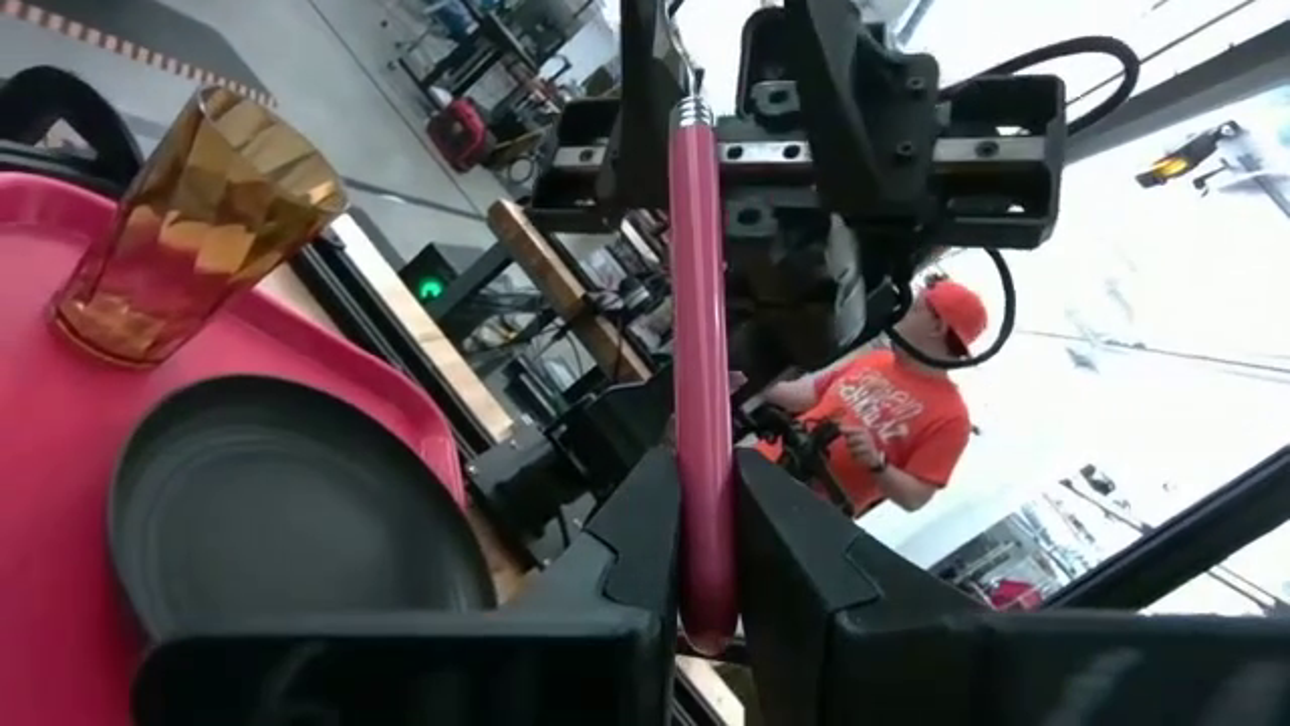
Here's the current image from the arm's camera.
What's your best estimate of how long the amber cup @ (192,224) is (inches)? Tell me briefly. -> around 6.7 inches
